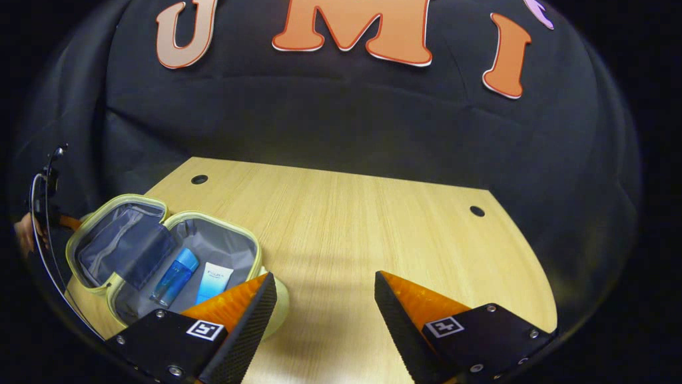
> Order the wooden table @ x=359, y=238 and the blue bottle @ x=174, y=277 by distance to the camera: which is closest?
the blue bottle
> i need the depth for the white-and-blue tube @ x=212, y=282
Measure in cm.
28.4 cm
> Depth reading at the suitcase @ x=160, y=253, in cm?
27.8 cm
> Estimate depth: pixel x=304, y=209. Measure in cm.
51.5 cm
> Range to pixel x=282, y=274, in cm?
35.7 cm
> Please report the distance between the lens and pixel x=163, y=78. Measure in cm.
40.1 cm
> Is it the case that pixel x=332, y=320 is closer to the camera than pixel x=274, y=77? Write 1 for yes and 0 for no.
1
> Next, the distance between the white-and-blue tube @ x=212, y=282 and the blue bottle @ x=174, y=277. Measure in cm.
7.3 cm
